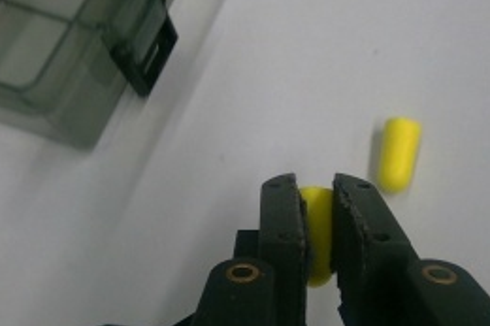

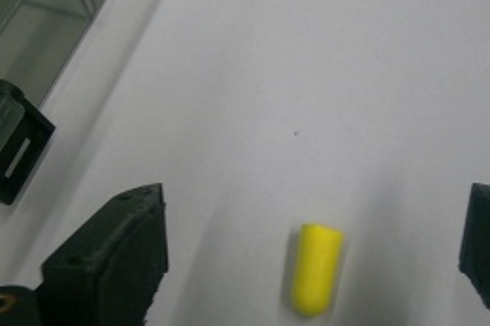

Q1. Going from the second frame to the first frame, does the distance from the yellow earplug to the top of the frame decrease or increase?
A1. decrease

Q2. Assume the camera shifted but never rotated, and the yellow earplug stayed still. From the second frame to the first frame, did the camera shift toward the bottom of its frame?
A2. yes

